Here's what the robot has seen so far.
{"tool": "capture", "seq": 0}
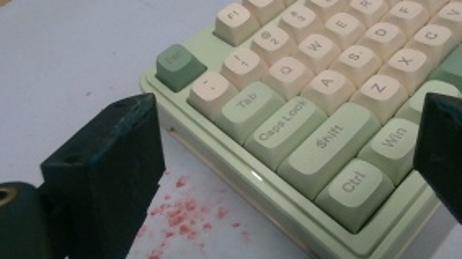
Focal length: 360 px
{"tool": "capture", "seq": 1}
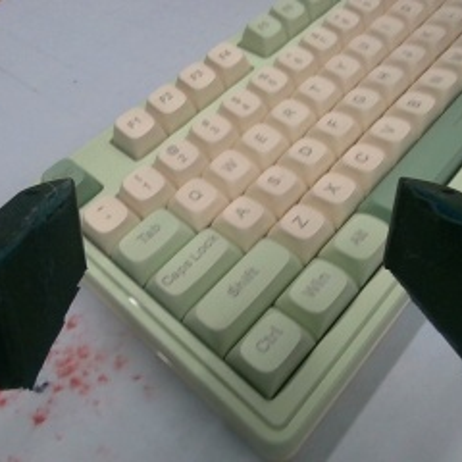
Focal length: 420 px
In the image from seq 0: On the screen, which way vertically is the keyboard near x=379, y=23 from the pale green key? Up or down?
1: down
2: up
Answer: 2
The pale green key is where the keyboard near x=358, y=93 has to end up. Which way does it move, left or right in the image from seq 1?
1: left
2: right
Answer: 1
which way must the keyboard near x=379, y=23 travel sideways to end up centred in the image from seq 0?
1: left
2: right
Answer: 1
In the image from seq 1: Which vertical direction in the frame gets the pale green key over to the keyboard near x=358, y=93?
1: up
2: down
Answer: 1
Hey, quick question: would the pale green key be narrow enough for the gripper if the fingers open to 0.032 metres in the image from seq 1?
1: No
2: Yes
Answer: 2
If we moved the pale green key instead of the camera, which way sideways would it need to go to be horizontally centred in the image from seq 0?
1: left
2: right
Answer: 1
